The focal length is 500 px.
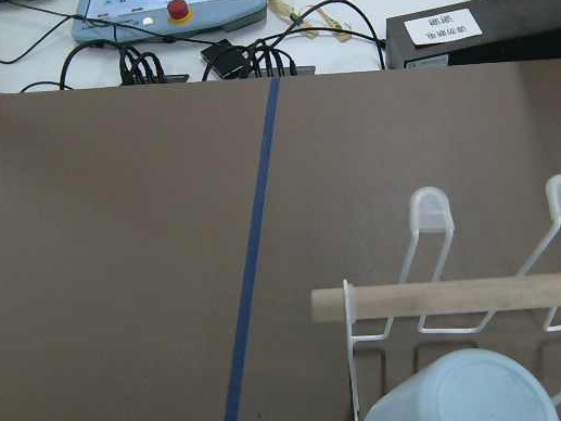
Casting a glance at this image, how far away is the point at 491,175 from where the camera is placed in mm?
429

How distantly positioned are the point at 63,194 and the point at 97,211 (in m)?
0.045

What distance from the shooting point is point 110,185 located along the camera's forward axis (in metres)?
0.496

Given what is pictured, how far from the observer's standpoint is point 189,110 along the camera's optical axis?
0.533m

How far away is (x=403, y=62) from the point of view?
1.888 ft

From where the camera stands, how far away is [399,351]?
1.182 ft

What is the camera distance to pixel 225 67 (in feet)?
2.260

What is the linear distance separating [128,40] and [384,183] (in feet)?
1.604

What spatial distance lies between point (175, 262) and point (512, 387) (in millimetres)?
305

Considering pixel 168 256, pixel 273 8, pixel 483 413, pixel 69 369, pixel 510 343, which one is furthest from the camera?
pixel 273 8

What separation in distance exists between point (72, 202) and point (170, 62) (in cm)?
31.6

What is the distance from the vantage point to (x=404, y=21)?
60.3 cm

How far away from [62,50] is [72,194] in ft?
1.323

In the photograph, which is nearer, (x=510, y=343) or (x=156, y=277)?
(x=510, y=343)

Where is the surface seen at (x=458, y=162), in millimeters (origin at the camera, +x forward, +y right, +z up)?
(442, 159, 43)

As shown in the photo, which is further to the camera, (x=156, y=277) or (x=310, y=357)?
(x=156, y=277)

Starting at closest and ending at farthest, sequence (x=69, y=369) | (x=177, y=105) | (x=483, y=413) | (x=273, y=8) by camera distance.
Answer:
1. (x=483, y=413)
2. (x=69, y=369)
3. (x=177, y=105)
4. (x=273, y=8)

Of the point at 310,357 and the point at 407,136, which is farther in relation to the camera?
the point at 407,136

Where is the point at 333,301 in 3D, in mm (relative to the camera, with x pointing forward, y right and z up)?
(207, 22, -38)

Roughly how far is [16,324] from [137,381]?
0.409 feet

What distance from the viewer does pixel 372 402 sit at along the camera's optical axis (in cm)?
34.6

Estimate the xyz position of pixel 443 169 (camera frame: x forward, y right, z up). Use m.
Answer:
(0.440, 0.145, 0.036)

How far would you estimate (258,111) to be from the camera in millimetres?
515
